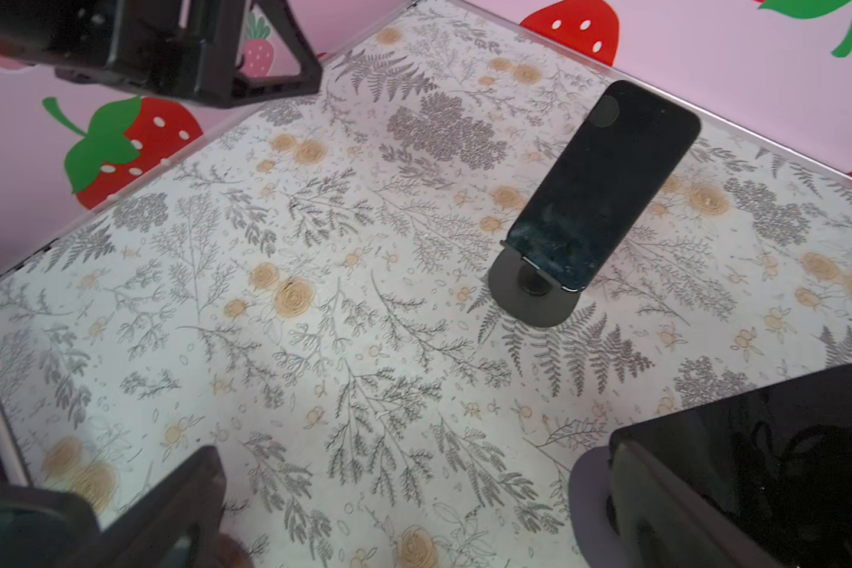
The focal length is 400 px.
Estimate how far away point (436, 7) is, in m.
0.643
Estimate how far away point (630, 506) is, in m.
0.088
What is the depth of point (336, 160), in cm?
47.7
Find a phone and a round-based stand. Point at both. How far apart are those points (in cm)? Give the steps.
Phone: at (635, 137), depth: about 29.4 cm
Round-based stand: at (525, 294), depth: about 37.2 cm
Gap in the image plane: about 13.2 cm
Depth gap = 37.2 - 29.4 = 7.8 cm
Distance = sqrt(gap in the image plane^2 + depth gap^2) = sqrt(13.2^2 + 7.8^2) = 15.3 cm
